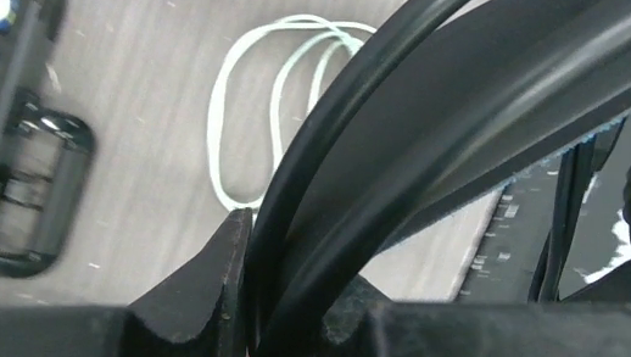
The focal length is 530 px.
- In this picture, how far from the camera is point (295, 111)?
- 42.7 cm
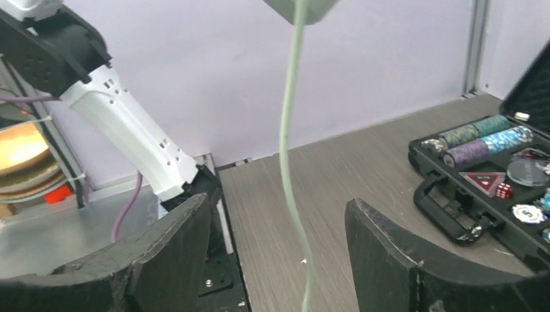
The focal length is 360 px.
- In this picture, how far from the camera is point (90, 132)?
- 78.8 cm
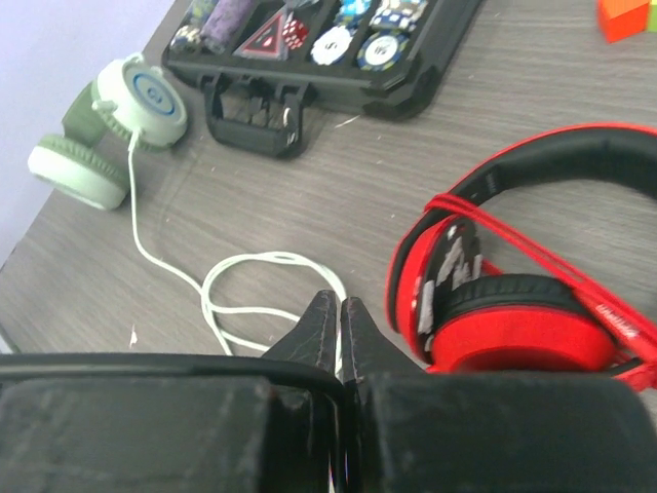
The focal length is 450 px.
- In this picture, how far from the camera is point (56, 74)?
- 67.5 cm
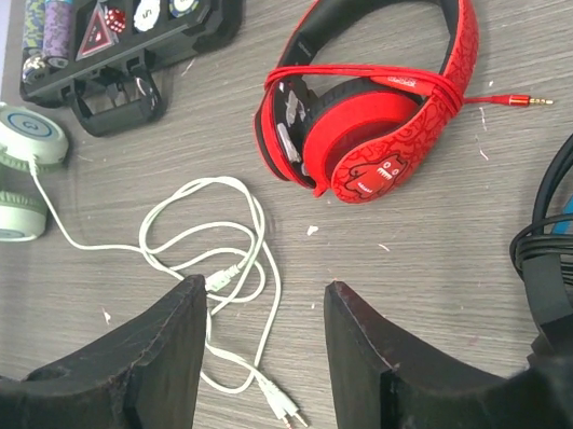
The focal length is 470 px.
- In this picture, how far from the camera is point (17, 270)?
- 64.4 cm
